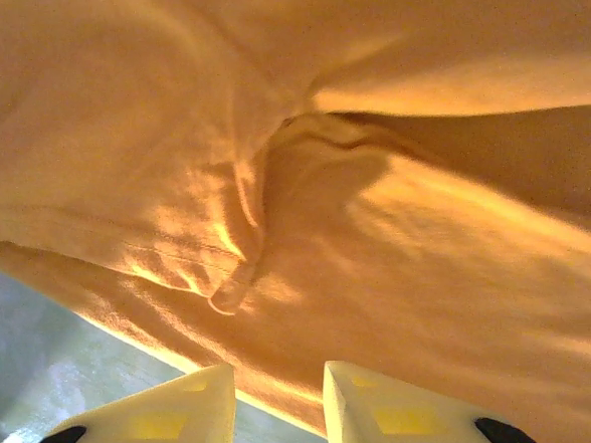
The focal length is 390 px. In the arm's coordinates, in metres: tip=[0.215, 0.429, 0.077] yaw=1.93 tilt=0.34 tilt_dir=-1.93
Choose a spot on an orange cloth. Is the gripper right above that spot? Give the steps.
Orange cloth: pixel (301, 188)
Going straight down, the gripper lands at: (321, 285)
Offset right in the image ≈ -0.008 m
Offset up in the image ≈ 0.039 m
Image right, in the arm's axes = (cos(yaw), sin(yaw)) = (cos(1.93), sin(1.93)) = (-0.352, 0.936)
Image up, in the arm's axes = (-sin(yaw), cos(yaw)) = (-0.936, -0.352)
Move = offset right * image right + offset up * image up = -0.008 * (-0.352, 0.936) + 0.039 * (-0.936, -0.352) = (-0.034, -0.021) m
Target = tip + move = (0.215, 0.429) + (-0.034, -0.021) = (0.181, 0.408) m
Distance to move = sqrt((-0.034)^2 + (-0.021)^2) = 0.040 m
Lined up (within 0.02 m)? 0.040 >= 0.02, so no
